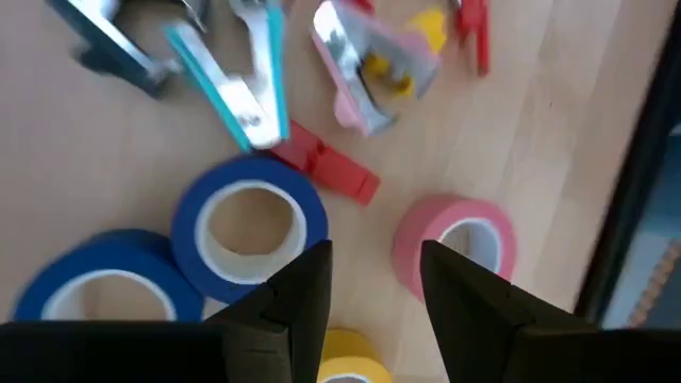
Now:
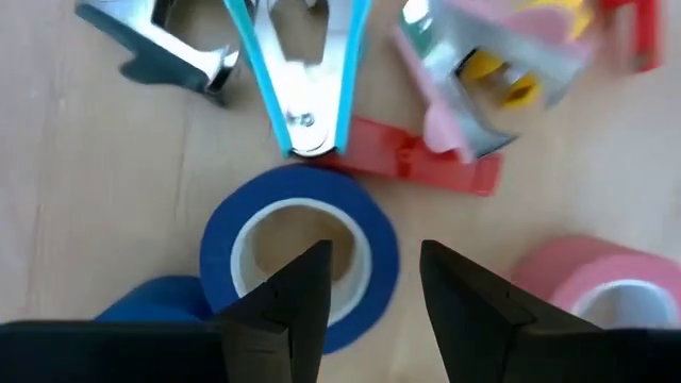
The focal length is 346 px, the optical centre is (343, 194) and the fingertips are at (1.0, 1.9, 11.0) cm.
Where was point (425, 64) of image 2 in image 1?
[337, 64]
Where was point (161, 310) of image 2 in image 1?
[127, 256]
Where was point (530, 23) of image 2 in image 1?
[407, 39]
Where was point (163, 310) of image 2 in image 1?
[129, 257]
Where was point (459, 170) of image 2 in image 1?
[361, 140]
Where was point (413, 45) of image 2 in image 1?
[328, 50]
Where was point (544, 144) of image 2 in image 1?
[418, 124]
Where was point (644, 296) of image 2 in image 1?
[483, 230]
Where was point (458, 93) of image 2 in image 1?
[360, 84]
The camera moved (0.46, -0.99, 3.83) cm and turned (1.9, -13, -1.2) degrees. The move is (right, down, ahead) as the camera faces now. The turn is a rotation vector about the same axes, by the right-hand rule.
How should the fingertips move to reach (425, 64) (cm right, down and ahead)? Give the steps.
In image 1: (337, 64)
Lens distortion: small, but the parallax is too slight for a reliable depth
Depth ~ 10.8 cm
Right of the camera = (x - centre x) * depth / focal length = (425 - 343) * 10.8 / 346 = 2.6 cm
Down from the camera = (y - centre y) * depth / focal length = (64 - 194) * 10.8 / 346 = -4.1 cm
From the fingertips = (right, down, depth) - fingertips = (2.6, -4.1, 10.8) - (1.0, 1.9, 11.0) = (1.6, -6.0, -0.2) cm
Between the fingers? no
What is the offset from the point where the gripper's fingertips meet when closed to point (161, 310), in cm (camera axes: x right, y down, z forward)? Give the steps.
In image 1: (127, 256)
Lens distortion: small
With the camera's turn undone = (127, 256) rotated by (-1.9, 13, 1.2) degrees = (222, 258)
Disparity in x = 222 - 161 = 61 px
Pixels from centre = 222 - 343 = -121 px
Depth = (focal length * move right - pixels from centre * move ahead) / disparity = (346 * 0.46 - (-121) * 3.83) / 61 = (159.16 - (-463.43)) / 61 = 622.59 / 61 = 10.2 cm
Right of the camera = (x - centre x) * depth / focal length = (161 - 343) * 10.2 / 346 = -5.4 cm
Down from the camera = (y - centre y) * depth / focal length = (310 - 194) * 10.2 / 346 = 3.4 cm
From the fingertips = (right, down, depth) - fingertips = (-5.4, 3.4, 10.2) - (1.0, 1.9, 11.0) = (-6.4, 1.5, -0.8) cm
Between the fingers? no
